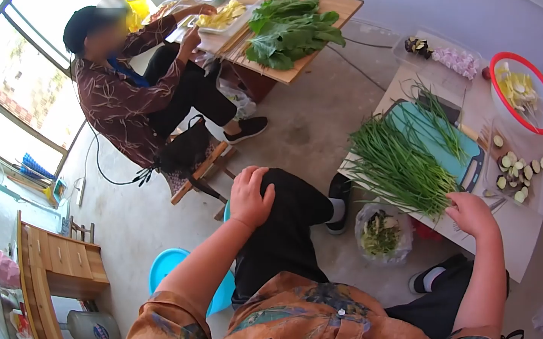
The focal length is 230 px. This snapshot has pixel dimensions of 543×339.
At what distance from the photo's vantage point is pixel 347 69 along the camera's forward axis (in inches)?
45.66

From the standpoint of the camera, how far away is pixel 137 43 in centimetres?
84.0

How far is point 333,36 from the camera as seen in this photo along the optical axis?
2.198 feet

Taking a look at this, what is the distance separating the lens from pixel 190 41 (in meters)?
0.804

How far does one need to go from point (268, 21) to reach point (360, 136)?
1.610 ft

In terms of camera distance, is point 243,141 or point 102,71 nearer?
point 102,71

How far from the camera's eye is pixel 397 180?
0.618 m

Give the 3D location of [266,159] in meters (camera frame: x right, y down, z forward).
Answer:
(-0.023, -0.050, 1.138)

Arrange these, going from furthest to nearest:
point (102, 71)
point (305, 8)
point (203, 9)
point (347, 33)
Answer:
point (347, 33)
point (203, 9)
point (305, 8)
point (102, 71)

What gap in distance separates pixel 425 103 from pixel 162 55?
123.1 cm

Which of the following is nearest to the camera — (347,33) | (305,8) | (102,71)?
(102,71)

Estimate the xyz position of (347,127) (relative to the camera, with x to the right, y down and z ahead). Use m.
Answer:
(0.353, -0.192, 1.038)

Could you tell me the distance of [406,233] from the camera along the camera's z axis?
0.740m

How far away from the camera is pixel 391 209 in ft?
2.645

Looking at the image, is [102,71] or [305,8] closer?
[102,71]

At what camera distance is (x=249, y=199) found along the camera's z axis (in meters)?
0.495

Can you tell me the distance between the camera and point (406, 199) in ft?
1.938

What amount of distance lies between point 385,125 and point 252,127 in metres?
0.689

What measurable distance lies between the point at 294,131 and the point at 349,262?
2.186 ft

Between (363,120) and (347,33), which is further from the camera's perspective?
(347,33)

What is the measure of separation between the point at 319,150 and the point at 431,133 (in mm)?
535

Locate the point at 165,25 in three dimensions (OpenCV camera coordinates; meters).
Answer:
(-0.515, -0.670, 0.872)

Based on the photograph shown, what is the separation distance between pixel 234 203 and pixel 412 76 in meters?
0.757
